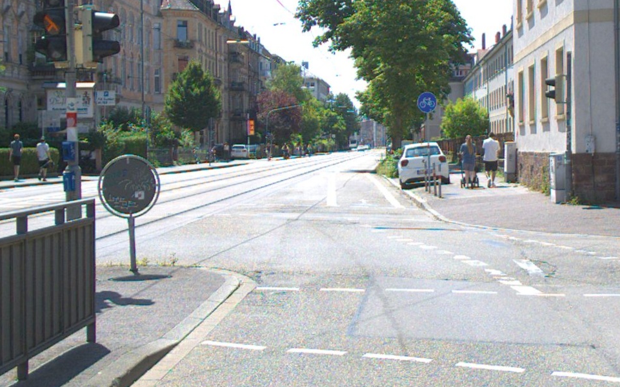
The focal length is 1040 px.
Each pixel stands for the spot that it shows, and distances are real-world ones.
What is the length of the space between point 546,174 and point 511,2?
945cm

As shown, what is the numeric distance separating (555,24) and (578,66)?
10.3 feet

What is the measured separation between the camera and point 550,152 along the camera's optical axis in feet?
87.1

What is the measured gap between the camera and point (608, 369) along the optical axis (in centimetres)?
727

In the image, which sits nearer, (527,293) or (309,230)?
(527,293)

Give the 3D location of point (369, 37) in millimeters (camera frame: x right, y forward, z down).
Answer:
(2982, 52017, -7458)

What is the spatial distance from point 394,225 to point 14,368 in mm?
14601

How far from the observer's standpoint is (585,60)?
2268 cm

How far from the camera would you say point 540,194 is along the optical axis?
26530 mm

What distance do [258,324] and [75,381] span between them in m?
2.84

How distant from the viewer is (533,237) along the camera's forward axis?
17.7m

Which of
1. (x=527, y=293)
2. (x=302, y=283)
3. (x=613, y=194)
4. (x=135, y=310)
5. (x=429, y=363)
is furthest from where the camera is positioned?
(x=613, y=194)

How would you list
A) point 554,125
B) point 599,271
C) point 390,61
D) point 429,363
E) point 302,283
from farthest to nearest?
point 390,61, point 554,125, point 599,271, point 302,283, point 429,363

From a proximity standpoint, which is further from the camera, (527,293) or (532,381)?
(527,293)

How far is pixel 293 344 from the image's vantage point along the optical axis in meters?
8.26

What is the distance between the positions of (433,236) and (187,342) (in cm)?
953

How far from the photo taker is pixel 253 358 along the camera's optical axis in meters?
7.68

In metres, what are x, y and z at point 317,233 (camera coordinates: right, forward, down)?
(0.14, 17.98, 0.66)

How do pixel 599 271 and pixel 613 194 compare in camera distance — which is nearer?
pixel 599 271

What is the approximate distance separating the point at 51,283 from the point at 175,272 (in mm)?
5139

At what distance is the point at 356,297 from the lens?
10.7 metres

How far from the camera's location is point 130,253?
1470 centimetres

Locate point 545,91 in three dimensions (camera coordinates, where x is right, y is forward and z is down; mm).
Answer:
(6444, 28072, -2674)
